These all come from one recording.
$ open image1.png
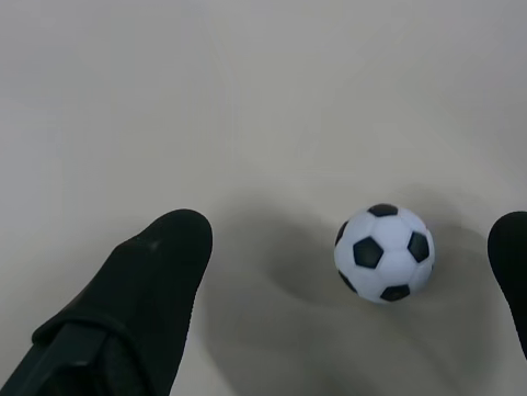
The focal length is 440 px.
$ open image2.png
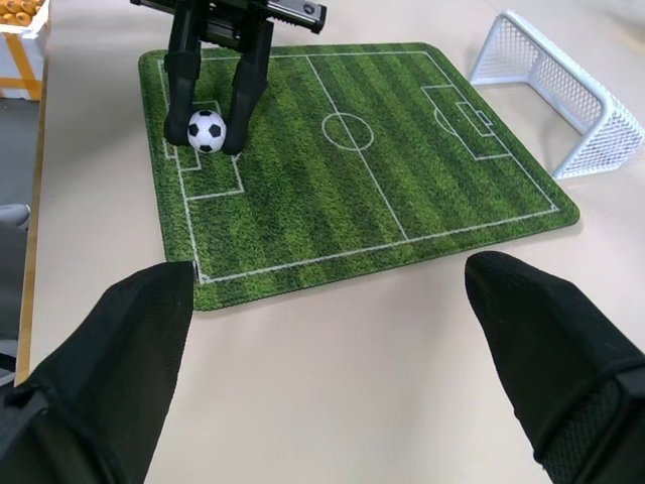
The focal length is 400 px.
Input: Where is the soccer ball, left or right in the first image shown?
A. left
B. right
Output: B
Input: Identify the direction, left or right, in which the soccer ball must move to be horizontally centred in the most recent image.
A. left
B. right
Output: B
